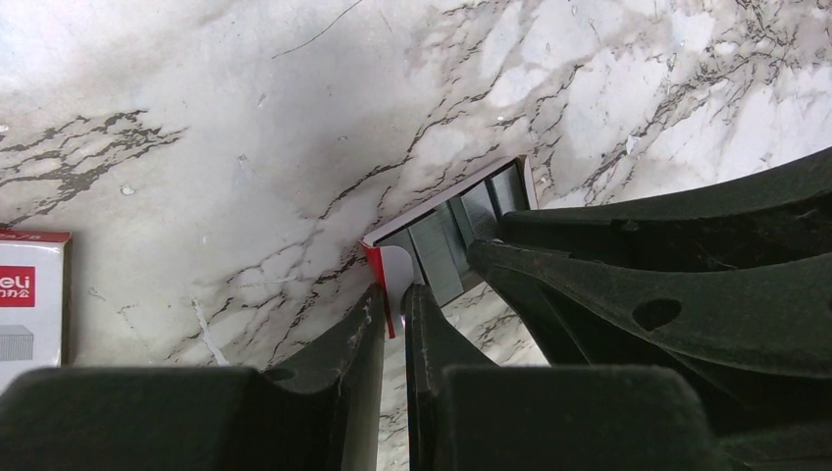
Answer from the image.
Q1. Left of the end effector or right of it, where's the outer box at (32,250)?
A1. left

